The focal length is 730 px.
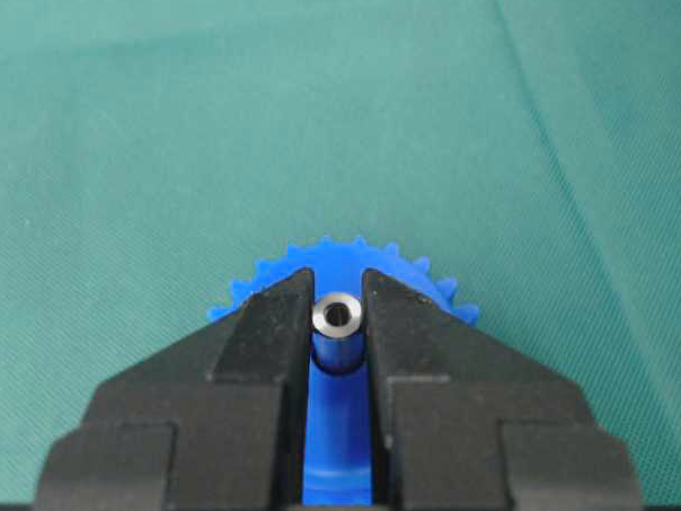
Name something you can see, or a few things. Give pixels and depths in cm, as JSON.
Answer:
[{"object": "shaft", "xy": [337, 318], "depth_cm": 15.1}]

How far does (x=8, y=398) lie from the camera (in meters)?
0.216

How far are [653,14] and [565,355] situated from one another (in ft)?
0.485

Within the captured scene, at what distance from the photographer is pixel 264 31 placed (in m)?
0.285

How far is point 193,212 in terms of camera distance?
24.6 centimetres

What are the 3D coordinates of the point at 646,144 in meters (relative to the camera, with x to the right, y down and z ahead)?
(0.105, -0.038, 0.252)

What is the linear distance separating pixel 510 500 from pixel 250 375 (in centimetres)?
3.6

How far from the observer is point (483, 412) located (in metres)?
0.085

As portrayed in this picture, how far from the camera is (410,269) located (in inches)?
7.29

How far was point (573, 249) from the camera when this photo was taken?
0.233 meters

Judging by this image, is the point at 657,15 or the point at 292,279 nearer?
the point at 292,279

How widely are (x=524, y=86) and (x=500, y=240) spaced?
66mm

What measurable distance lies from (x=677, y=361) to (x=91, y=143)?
0.674 feet

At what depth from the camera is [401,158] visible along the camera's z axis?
0.253 meters

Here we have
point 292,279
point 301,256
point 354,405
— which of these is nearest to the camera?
point 292,279

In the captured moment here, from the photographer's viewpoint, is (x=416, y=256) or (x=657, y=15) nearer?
(x=416, y=256)

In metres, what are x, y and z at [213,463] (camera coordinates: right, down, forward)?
(-0.014, 0.022, 0.078)

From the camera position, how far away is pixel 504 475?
7.8 centimetres
